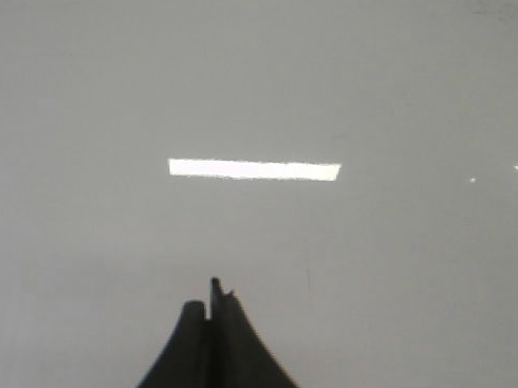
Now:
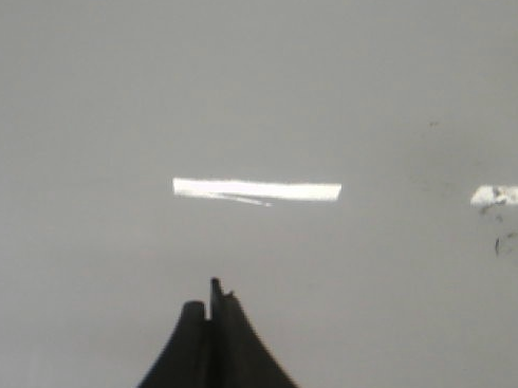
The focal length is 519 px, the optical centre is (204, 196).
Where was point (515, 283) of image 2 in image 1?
out of view
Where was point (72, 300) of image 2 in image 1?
[34, 147]
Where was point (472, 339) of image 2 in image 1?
out of view
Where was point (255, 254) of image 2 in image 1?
[265, 88]
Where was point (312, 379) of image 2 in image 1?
[338, 241]
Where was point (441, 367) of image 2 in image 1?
[501, 224]
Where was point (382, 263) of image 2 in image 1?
[426, 97]
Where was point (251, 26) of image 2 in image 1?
out of view
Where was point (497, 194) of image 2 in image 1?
out of view
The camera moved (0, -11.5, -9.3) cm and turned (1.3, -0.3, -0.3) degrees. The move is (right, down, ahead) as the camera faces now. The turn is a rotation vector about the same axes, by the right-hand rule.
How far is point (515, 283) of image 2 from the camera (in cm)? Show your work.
Match in image 1: out of view, so can't triangulate
Depth ≈ 44.3 cm
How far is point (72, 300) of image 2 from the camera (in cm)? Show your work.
Match in image 1: (34, 147)
Lens distortion: small
Corrected for the turn = (34, 147) rotated by (-1.3, 0.3, 0.3) degrees = (38, 158)
Parallax in y = 158 - 300 = -142 px
Pixels from centre = 158 - 196 = -38 px
Depth = (focal length × move down - pixels from centre × move ahead) / parallax = (519 × (-11.5) - (-38) × (-9.3)) / (-142) = (-5968.5 - 353.4) / (-142) = -6321.9 / (-142) = 44.5 cm
